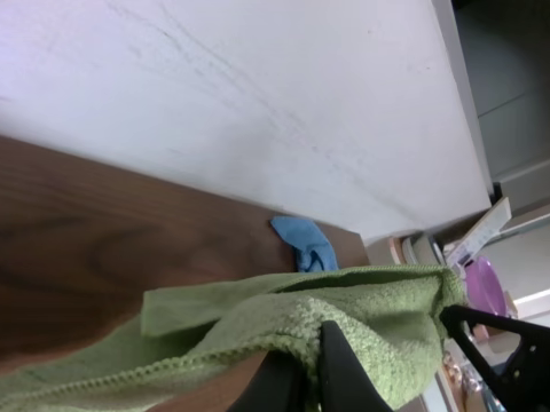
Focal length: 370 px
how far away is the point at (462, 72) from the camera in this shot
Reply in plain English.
The point at (462, 72) sits 53.2 cm from the camera.
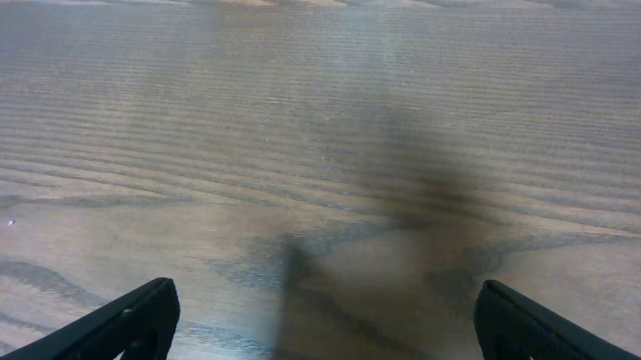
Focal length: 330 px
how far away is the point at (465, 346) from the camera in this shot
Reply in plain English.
The point at (465, 346) sits 15.5 cm from the camera.
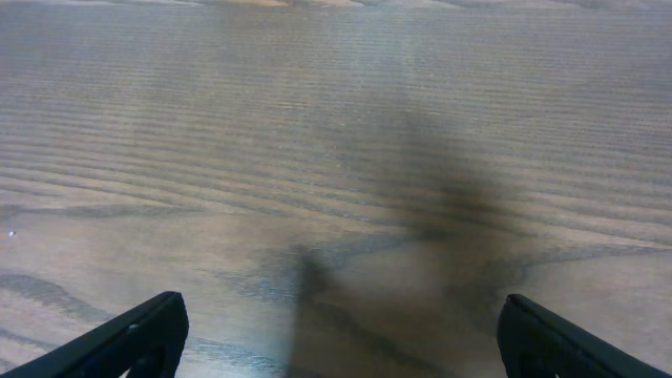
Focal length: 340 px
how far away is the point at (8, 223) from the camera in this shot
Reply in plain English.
The point at (8, 223) sits 21.0 cm from the camera.
